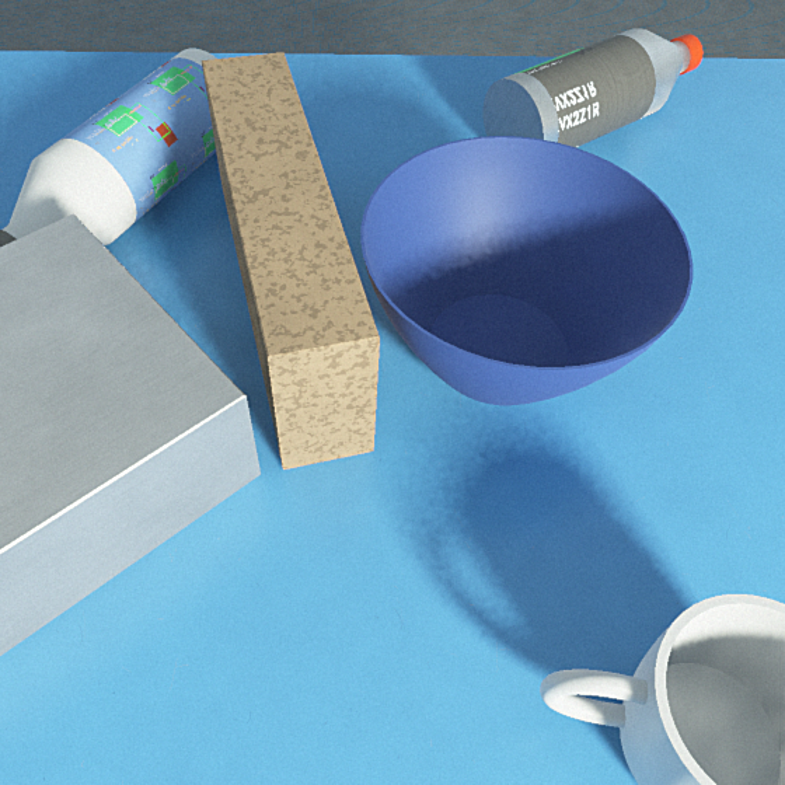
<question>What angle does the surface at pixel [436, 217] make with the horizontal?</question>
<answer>65°</answer>
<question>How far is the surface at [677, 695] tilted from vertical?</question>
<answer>90°</answer>
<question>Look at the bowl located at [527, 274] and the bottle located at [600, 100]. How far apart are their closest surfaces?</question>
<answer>8.9 cm</answer>
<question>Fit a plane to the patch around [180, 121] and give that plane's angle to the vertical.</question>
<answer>40°</answer>
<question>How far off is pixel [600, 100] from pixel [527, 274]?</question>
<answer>16.7 cm</answer>
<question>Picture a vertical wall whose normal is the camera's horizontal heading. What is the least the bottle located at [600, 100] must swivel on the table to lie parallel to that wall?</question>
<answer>35°</answer>
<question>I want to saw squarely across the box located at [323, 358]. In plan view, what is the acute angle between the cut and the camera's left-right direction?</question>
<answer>19°</answer>
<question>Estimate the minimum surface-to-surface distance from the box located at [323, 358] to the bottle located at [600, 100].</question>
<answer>15.8 cm</answer>
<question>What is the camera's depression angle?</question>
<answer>54°</answer>
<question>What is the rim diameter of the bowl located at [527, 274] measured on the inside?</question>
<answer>17.8 cm</answer>
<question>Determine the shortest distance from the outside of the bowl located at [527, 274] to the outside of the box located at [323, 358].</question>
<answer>0.7 cm</answer>
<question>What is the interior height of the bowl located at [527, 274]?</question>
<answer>9.4 cm</answer>
